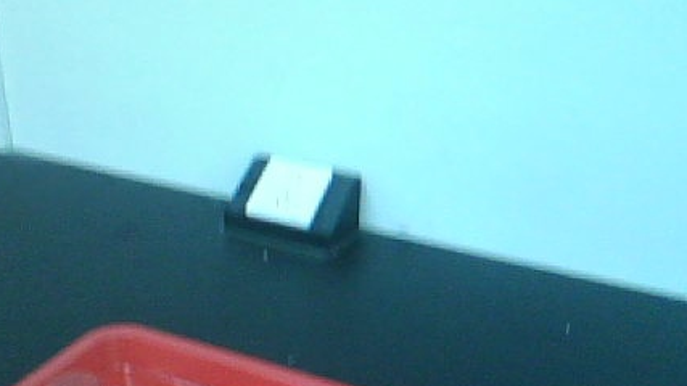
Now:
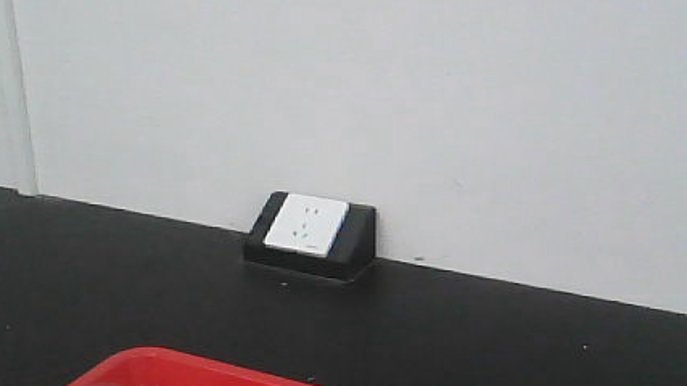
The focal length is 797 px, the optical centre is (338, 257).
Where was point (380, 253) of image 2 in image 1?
[364, 225]
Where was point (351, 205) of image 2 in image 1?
[335, 172]
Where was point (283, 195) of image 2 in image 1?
[266, 157]
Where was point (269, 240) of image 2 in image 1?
[251, 208]
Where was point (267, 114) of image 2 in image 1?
[250, 76]
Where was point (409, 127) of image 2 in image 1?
[397, 95]
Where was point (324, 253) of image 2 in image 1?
[307, 225]
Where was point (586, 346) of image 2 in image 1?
[570, 327]
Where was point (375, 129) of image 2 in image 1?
[362, 95]
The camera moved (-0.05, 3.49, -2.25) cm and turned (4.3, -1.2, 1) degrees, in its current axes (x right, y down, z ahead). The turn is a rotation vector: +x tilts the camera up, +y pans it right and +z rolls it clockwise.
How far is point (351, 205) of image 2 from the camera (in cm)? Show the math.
Same point in image 1: (335, 172)
Lens distortion: small
With the camera's turn undone = (335, 172) rotated by (-4.3, 1.2, -1) degrees = (351, 232)
Disparity in y = 232 - 205 = 27 px
Pixels from centre = 232 - 257 = -25 px
Depth = (focal length * move down - pixels from centre * move ahead) / disparity = (797 * 3.49 - (-25) * (-2.25)) / 27 = (2781.53 - 56.25) / 27 = 2725.28 / 27 = 100.9 cm
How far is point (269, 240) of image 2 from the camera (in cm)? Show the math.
Same point in image 1: (251, 208)
Lens distortion: small
With the camera's turn undone = (251, 208) rotated by (-4.3, 1.2, -1) degrees = (268, 269)
Disparity in y = 269 - 240 = 29 px
Pixels from centre = 269 - 257 = 12 px
Depth = (focal length * move down - pixels from centre * move ahead) / disparity = (797 * 3.49 - 12 * (-2.25)) / 29 = (2781.53 - (-27)) / 29 = 2808.53 / 29 = 96.8 cm
